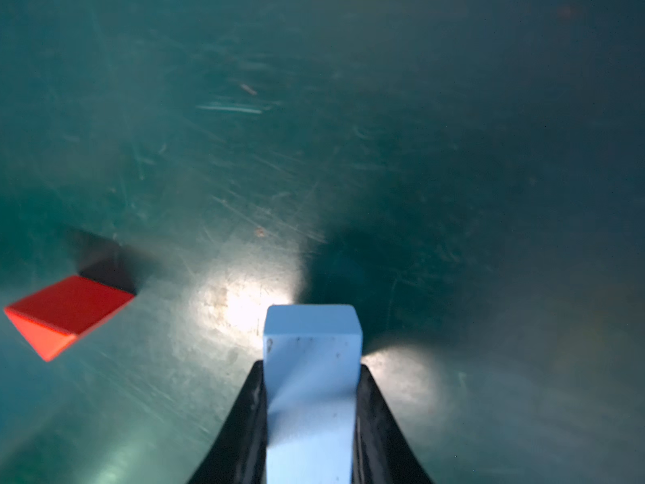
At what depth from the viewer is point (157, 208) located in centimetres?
10.3

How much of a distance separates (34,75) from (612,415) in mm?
235

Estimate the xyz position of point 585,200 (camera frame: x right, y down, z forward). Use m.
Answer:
(0.069, -0.010, 0.079)

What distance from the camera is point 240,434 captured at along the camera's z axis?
7.0 centimetres

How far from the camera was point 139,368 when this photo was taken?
129mm

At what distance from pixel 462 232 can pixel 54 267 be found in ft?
0.586

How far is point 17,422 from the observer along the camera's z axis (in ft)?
0.547

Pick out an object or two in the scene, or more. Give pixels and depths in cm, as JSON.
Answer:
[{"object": "light blue bar", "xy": [311, 334], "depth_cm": 7.9}]

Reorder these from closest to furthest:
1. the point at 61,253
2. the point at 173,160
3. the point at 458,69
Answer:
the point at 458,69 < the point at 173,160 < the point at 61,253

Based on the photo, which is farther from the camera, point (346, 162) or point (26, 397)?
point (26, 397)

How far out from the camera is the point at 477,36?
73 millimetres

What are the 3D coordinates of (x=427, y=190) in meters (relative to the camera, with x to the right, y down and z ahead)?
(0.031, -0.015, 0.085)

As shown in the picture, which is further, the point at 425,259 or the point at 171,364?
the point at 171,364

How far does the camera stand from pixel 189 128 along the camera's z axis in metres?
0.092

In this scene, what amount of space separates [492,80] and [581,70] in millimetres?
19

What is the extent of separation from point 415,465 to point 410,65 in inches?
3.69

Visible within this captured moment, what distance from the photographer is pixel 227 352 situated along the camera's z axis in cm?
11.6

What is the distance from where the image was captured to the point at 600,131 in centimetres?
7.5
